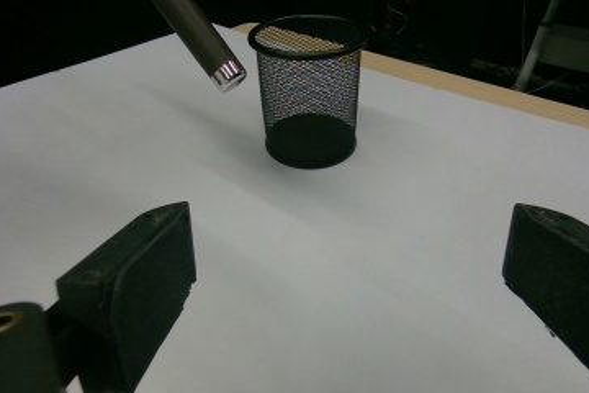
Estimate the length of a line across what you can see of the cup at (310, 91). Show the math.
True span ≈ 7.4 cm
Edges: (260, 91), (357, 91)
Apparent span = 357 − 260 = 97 px
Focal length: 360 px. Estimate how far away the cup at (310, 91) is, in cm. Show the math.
Distance = focal length × true span ÷ apparent span = 360 × 7.4 ÷ 97 = 27.5 cm
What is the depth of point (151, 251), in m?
0.069
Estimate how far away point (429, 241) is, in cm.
24.2
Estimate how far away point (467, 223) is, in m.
0.253
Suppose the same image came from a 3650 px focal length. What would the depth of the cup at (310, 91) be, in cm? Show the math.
Distance = focal length × true span ÷ apparent span = 3650 × 7.4 ÷ 97 = 278.5 cm
